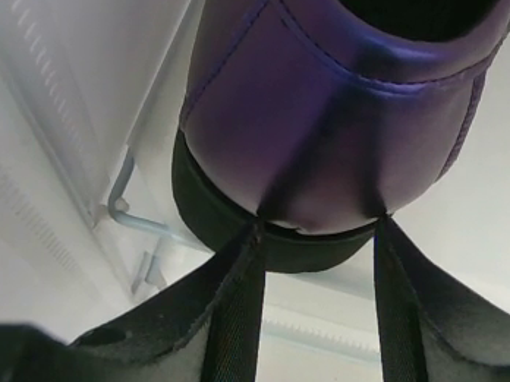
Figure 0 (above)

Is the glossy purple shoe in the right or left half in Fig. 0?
Right
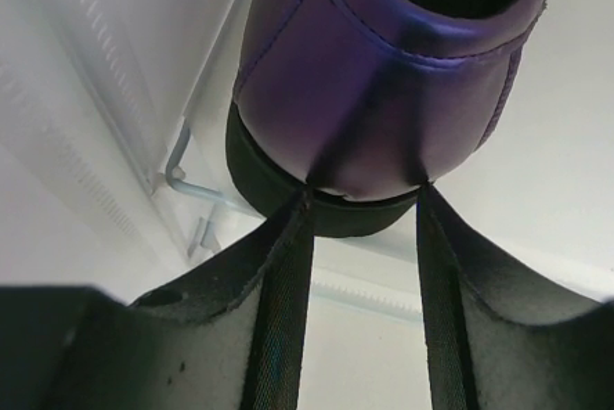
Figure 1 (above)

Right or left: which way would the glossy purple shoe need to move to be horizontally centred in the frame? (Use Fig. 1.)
Left
